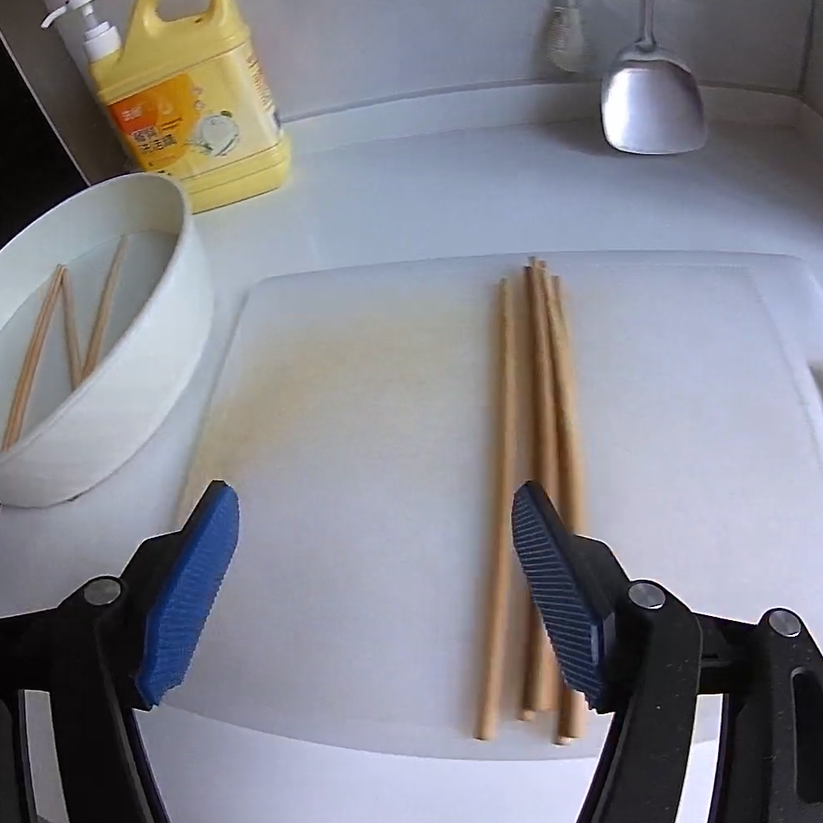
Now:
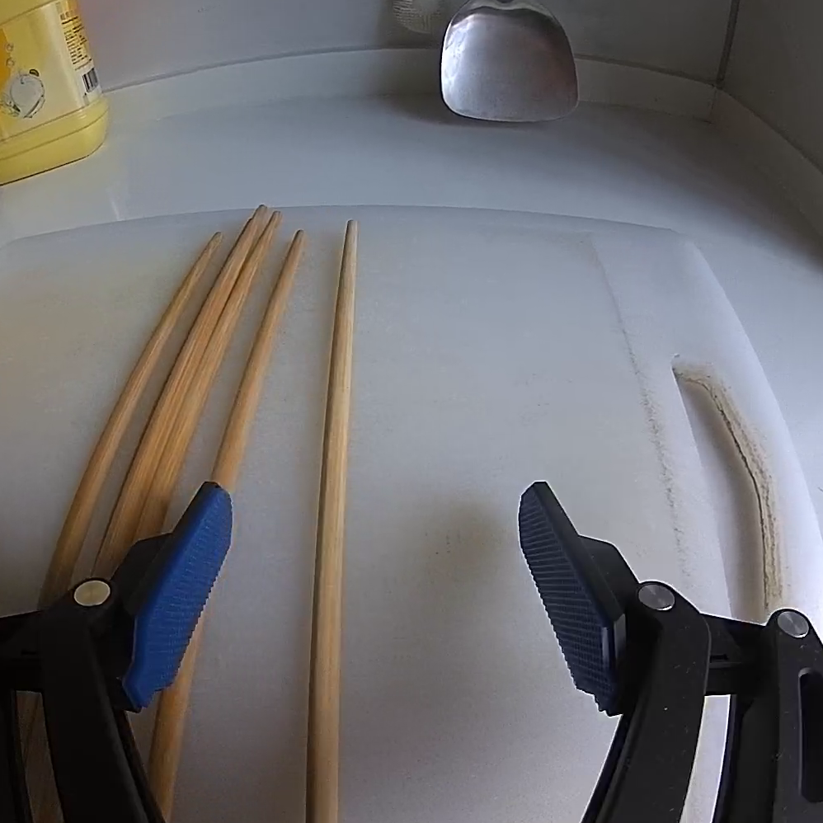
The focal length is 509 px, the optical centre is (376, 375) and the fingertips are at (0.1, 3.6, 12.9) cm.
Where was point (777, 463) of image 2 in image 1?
out of view
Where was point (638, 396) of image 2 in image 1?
[796, 399]
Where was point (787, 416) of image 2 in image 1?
out of view
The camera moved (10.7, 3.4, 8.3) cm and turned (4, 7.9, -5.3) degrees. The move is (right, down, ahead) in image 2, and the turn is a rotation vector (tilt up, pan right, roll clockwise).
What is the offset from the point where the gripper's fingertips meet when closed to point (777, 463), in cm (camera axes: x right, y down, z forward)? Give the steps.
Match in image 1: out of view, so can't triangulate
Depth ≈ 13.1 cm
Right of the camera ≈ 13.6 cm
Down from the camera ≈ 3.0 cm
From the fingertips = (right, down, depth) − fingertips = (13.6, 3.0, 13.1) − (0.1, 3.6, 12.9) = (13.5, -0.6, 0.2) cm
Between the fingers? no
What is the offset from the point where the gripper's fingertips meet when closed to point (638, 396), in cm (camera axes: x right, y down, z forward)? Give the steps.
Match in image 1: (796, 399)
Lens distortion: too large to triangulate
Depth ≈ 15.1 cm
Right of the camera ≈ 8.6 cm
Down from the camera ≈ 0.7 cm
From the fingertips = (right, down, depth) − fingertips = (8.6, 0.7, 15.1) − (0.1, 3.6, 12.9) = (8.5, -2.9, 2.2) cm
Between the fingers? no
